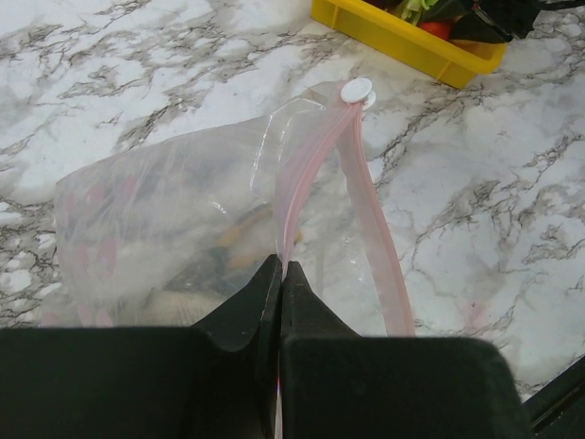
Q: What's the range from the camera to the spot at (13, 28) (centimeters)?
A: approximately 44.4 cm
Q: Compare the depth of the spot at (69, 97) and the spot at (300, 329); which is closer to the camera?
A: the spot at (300, 329)
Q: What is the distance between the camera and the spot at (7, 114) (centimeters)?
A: approximately 41.2 cm
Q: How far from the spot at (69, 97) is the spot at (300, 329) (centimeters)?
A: approximately 46.1 cm
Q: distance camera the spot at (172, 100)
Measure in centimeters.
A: approximately 43.5 cm
